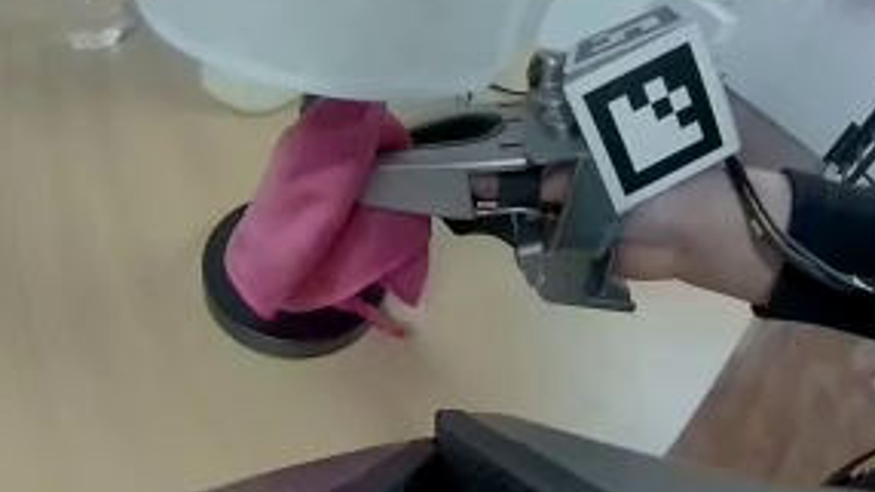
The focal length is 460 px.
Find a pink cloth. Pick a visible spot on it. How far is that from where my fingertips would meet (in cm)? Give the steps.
Where the fingertips would meet: at (463, 401), depth ≈ 11.0 cm
Pink cloth: at (310, 246), depth ≈ 23.0 cm
Ahead = object depth − fingertip depth = 23.0 − 11.0 = 12.0 cm
Right of the fingertips ≈ -7.0 cm
Down from the fingertips ≈ -2.5 cm
Distance = √(ahead² + right² + down²) = √(12.0² + (-7.0)² + (-2.5)²) = 14.1 cm
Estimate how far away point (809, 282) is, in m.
0.193
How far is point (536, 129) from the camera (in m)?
0.221
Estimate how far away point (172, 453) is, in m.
0.215
